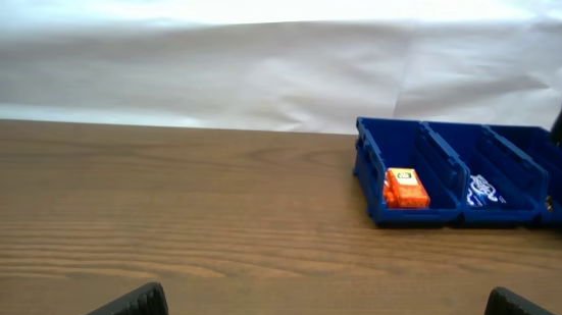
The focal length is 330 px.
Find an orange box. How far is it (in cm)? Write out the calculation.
Position in the image: (406, 188)
Edges: (398, 168), (415, 207)
Apparent span = √((415 − 398)² + (207 − 168)²) = 43 px
Actual span ≈ 5.4 cm
Distance = focal length × actual span ÷ apparent span = 330 × 5.4 ÷ 43 = 41.4 cm
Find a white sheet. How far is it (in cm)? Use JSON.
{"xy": [289, 65], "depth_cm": 55.5}
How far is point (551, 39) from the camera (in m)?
0.553
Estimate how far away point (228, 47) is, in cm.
53.7
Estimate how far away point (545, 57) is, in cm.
57.0
